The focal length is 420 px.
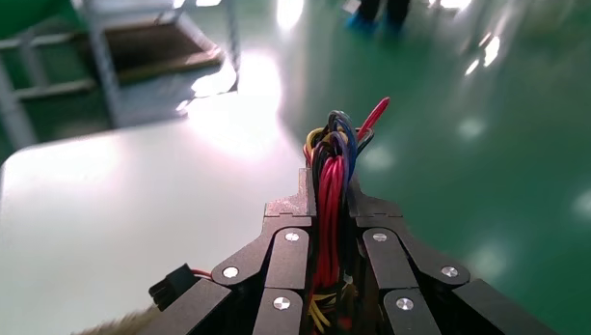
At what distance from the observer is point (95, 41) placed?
55.27 inches

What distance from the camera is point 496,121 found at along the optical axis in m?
2.16

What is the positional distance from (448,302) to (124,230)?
708mm

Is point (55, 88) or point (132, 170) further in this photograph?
point (55, 88)

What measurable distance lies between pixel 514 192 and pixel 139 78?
62.41 inches

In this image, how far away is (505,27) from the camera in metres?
3.15

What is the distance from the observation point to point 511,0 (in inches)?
143.88

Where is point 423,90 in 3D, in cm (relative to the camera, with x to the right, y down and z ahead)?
(73.6, -44.2, 241.1)

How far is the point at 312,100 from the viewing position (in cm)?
225.4

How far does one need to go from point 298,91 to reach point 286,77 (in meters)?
0.18

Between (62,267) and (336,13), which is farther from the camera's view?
(336,13)

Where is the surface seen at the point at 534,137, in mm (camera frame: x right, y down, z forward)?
(1173, -147, 2041)

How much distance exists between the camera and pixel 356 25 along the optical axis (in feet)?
10.22

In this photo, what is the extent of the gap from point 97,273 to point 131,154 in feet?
1.02

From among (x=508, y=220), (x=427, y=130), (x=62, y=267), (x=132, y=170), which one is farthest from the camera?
(x=427, y=130)

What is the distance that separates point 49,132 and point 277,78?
121.6 cm

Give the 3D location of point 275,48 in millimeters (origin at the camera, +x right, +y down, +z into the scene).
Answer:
(-132, -777, 2777)

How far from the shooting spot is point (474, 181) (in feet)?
5.87

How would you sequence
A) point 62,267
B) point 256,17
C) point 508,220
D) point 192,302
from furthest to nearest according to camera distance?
point 256,17 → point 508,220 → point 62,267 → point 192,302

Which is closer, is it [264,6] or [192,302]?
[192,302]

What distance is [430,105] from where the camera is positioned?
2.28m

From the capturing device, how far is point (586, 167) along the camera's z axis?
72.70 inches

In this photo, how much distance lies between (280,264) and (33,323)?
63.0 centimetres
